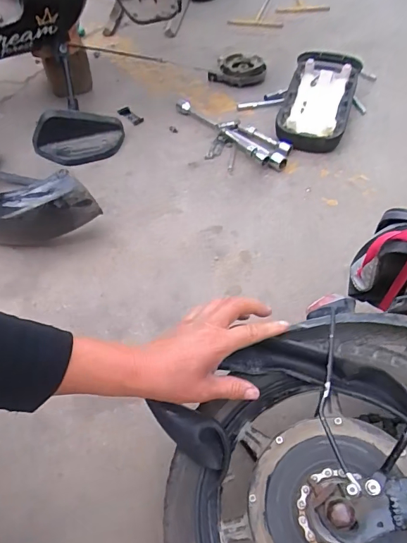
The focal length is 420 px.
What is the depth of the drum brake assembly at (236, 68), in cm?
112.8
